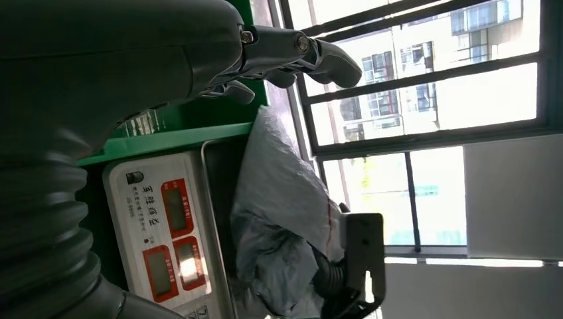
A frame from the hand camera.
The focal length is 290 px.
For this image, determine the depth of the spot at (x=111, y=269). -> Close to 10.4 in.
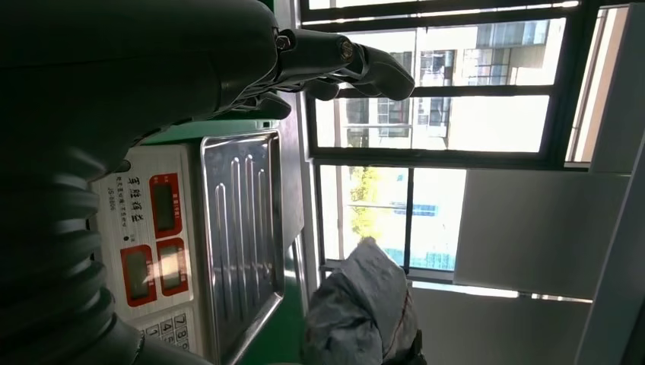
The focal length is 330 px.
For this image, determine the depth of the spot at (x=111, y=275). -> Close to 10.6 in.
